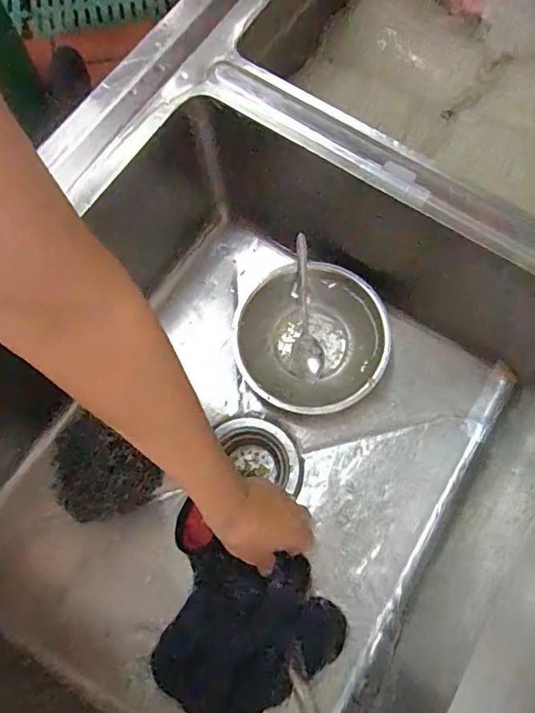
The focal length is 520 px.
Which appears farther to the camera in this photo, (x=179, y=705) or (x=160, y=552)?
(x=160, y=552)

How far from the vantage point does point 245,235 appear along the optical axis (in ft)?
2.002

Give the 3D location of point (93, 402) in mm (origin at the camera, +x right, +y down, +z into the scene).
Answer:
(-114, 29, 352)

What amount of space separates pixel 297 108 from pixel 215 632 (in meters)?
0.501

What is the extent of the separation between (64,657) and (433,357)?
47.7cm

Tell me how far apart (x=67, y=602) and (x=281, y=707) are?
22.9 cm

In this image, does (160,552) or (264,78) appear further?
(160,552)

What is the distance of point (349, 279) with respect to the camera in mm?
563

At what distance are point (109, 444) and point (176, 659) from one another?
216 mm

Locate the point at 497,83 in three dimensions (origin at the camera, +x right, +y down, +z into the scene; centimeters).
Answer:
(24.8, -29.5, 52.6)

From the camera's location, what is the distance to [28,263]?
264 mm

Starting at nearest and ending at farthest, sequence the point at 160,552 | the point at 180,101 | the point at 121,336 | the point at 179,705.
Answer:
the point at 121,336 → the point at 180,101 → the point at 179,705 → the point at 160,552

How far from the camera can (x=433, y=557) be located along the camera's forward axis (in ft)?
1.720

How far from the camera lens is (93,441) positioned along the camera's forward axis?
1.767 ft

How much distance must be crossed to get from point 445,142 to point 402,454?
0.353 m

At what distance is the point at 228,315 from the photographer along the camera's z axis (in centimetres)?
60.8

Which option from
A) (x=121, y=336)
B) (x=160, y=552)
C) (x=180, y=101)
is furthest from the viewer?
(x=160, y=552)

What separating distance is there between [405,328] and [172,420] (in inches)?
12.60

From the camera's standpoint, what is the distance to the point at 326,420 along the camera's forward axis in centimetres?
57.0

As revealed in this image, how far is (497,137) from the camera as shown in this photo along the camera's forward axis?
0.555 metres

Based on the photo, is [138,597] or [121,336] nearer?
[121,336]

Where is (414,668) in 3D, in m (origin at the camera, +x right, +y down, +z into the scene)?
(0.138, 0.291, 0.484)

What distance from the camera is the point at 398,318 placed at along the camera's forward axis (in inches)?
22.86
